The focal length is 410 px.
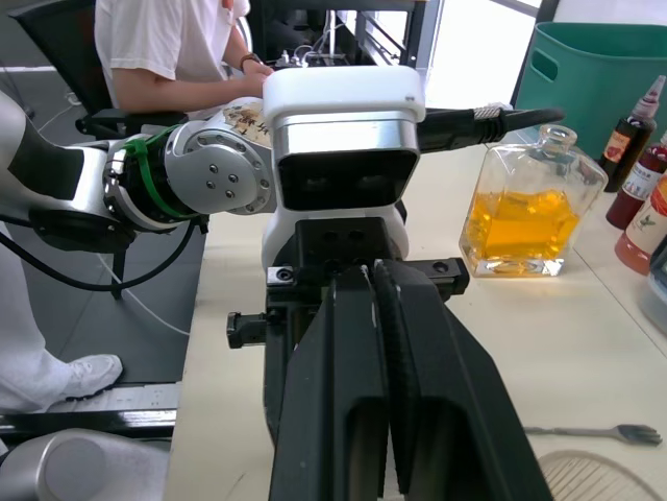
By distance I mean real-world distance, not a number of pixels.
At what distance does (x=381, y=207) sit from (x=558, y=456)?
234 millimetres

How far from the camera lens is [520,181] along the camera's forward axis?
0.34 meters

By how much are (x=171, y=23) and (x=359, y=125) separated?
38.21 inches

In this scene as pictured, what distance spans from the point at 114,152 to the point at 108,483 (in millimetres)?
289

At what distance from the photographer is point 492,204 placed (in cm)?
35.5

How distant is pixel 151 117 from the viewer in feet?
3.05

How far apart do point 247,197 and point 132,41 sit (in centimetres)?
83.1

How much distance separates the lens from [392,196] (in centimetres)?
13.4

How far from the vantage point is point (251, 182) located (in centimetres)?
22.0

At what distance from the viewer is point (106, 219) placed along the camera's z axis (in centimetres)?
25.8

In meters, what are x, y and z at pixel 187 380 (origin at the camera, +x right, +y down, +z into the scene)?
(-0.103, 0.093, 0.286)

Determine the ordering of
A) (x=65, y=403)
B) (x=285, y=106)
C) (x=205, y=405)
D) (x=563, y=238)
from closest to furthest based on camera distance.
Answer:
1. (x=285, y=106)
2. (x=205, y=405)
3. (x=563, y=238)
4. (x=65, y=403)

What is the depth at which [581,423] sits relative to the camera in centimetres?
28.5

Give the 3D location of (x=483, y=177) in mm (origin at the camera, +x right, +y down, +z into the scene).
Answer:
(134, -63, 368)

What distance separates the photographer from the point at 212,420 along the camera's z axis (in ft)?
0.88

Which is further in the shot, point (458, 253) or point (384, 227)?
point (458, 253)

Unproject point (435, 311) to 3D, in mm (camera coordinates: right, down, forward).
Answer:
(17, 11, 71)

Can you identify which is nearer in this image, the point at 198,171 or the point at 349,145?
the point at 349,145

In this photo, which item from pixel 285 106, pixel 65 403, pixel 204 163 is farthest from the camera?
pixel 65 403

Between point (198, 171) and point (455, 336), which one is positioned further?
point (198, 171)

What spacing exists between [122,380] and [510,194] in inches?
43.81

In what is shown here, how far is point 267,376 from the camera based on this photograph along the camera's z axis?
129mm

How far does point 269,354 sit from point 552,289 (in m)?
0.35
